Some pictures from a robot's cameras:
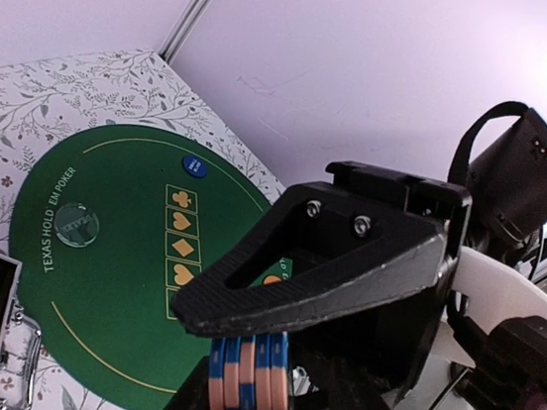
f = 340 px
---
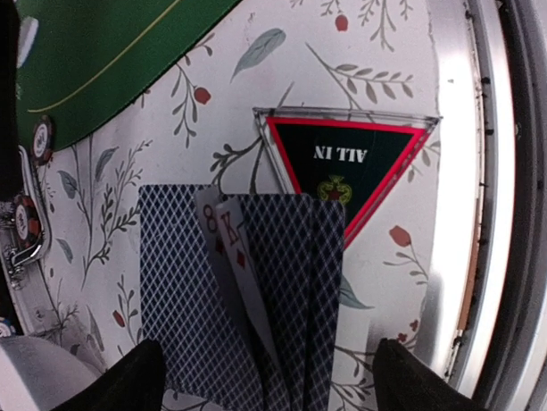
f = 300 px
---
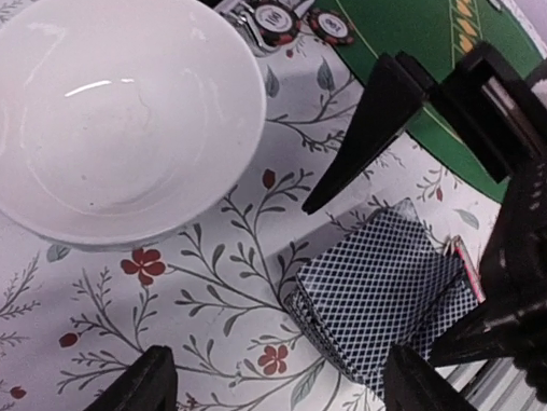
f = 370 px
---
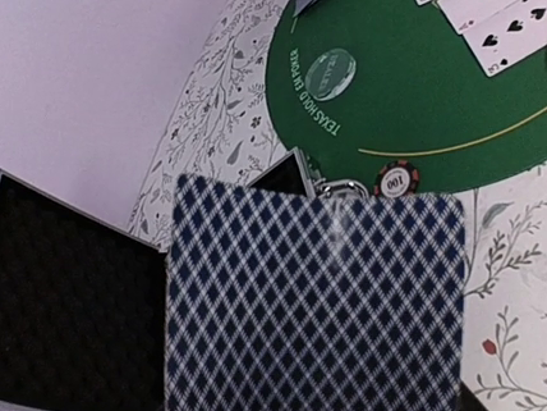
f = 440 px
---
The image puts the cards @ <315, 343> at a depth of 7.3 cm.
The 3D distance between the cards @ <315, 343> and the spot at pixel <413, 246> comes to 2.4 cm.
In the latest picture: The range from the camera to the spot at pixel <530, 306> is 23.5 cm.
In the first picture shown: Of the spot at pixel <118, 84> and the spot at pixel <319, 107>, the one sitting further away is the spot at pixel <319, 107>.
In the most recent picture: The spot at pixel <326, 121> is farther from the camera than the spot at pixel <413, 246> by 34.8 cm.
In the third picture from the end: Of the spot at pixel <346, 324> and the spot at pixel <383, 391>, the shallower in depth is the spot at pixel <383, 391>.
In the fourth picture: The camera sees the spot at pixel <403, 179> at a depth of 33.2 cm.
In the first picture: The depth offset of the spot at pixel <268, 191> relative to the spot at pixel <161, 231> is 23.1 cm.
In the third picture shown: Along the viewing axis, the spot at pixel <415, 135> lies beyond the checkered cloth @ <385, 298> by 8.5 cm.
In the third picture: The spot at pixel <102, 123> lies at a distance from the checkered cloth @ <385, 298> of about 16.6 cm.
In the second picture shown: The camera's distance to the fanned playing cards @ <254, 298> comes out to 8.3 cm.
